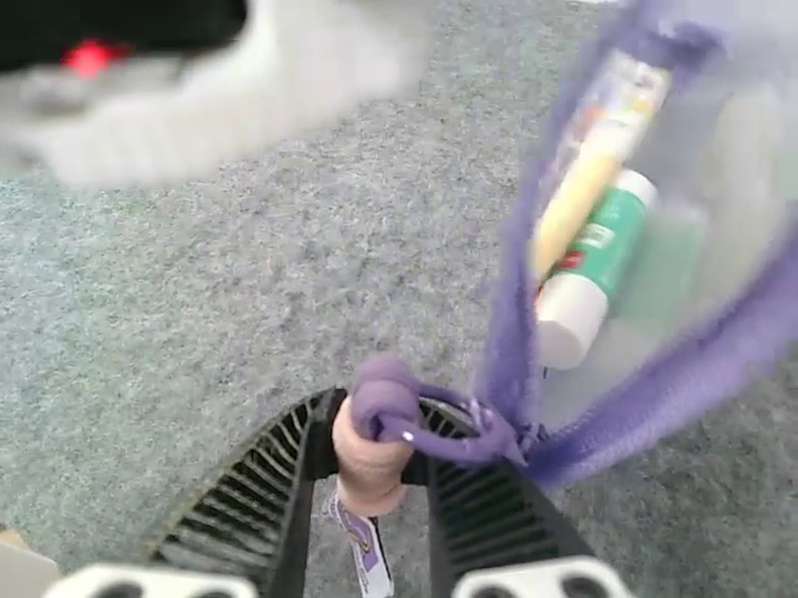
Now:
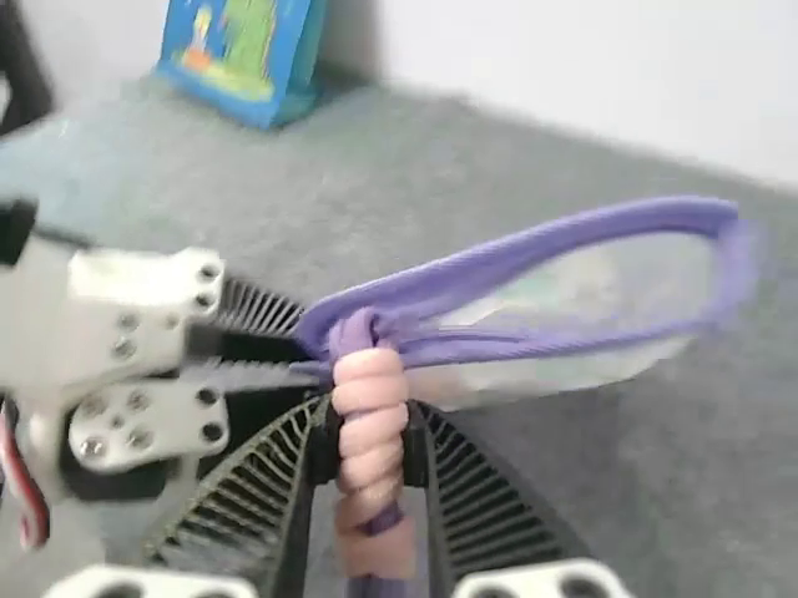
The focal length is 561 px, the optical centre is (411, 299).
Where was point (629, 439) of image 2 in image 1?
[739, 404]
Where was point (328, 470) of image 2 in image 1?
on the gripper
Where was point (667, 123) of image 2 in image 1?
out of view
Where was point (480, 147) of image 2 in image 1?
[517, 34]
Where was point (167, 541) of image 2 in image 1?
on the gripper
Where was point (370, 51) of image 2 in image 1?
out of view
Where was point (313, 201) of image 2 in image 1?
[314, 117]
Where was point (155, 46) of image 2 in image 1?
out of view
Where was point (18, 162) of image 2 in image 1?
out of view
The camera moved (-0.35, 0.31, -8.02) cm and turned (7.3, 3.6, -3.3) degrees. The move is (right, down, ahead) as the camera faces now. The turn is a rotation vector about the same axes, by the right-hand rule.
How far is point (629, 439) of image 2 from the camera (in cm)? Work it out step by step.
In image 1: (739, 404)
Lens distortion: small
Corrected for the turn = (739, 404) rotated by (-7.3, -3.6, 3.3) degrees = (695, 493)
Shift in x = 695 − 629 = 66 px
Pixels from centre = 695 − 411 = 284 px
Depth = (focal length × move right − pixels from centre × move ahead) ÷ shift = (561 × (-0.35) − 284 × (-8.02)) ÷ 66 = (-196.35 − (-2277.68)) ÷ 66 = 2081.33 ÷ 66 = 31.5 cm
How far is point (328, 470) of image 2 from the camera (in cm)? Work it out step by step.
In image 1: it moves with the camera, so can't triangulate
Depth ≈ 11.9 cm
